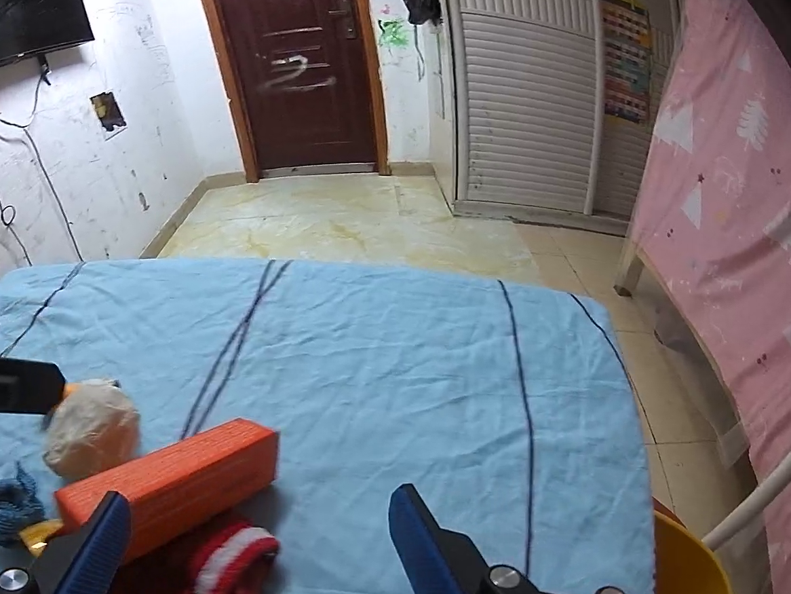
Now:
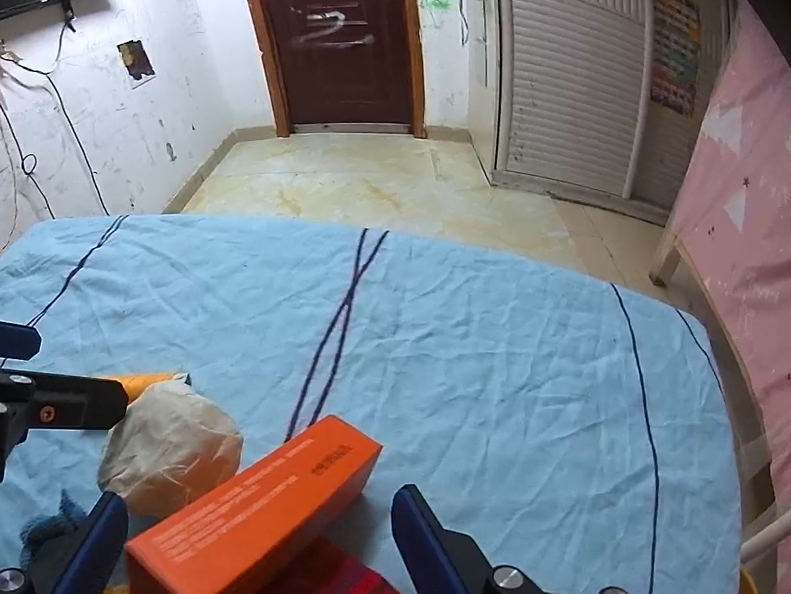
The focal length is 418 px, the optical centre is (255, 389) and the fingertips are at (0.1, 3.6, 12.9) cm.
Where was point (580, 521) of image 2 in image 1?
[440, 478]
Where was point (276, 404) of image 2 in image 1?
[181, 400]
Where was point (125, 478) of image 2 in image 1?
[59, 448]
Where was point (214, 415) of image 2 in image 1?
[118, 397]
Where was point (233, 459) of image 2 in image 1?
[132, 428]
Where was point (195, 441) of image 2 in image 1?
[103, 415]
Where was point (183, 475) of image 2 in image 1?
[95, 440]
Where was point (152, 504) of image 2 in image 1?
[78, 465]
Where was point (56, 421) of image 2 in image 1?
out of view
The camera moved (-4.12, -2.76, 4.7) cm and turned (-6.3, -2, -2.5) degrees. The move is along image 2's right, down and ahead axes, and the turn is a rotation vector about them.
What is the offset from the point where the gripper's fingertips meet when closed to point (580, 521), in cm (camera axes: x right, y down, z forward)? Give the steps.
Match in image 1: (440, 478)
Lens distortion: too large to triangulate
Estimated depth ≈ 12.0 cm
Right of the camera ≈ 12.7 cm
Down from the camera ≈ 5.1 cm
Offset = (right, down, depth) − fingertips = (12.7, 5.1, 12.0) − (0.1, 3.6, 12.9) = (12.6, 1.5, -0.9) cm
Between the fingers? no
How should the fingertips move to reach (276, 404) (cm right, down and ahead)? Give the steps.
Match in image 1: (181, 400)
Lens distortion: small
Without the rotation = (181, 400) rotated by (6.3, 2, 2.5) degrees = (196, 351)
Shift in x = 196 − 276 = -80 px
Pixels from centre = 196 − 255 = -59 px
Depth = (focal length × move right − pixels from centre × move ahead) / shift = (418 × (-4.12) − (-59) × 4.7) / (-80) = (-1722.16 − (-277.3)) / (-80) = -1444.86 / (-80) = 18.1 cm
Right of the camera = (x − centre x) × depth / focal length = (276 − 255) × 18.1 / 418 = 0.9 cm
Down from the camera = (y − centre y) × depth / focal length = (404 − 389) × 18.1 / 418 = 0.6 cm
Offset = (right, down, depth) − fingertips = (0.9, 0.6, 18.1) − (0.1, 3.6, 12.9) = (0.8, -3.0, 5.2) cm
Between the fingers? no
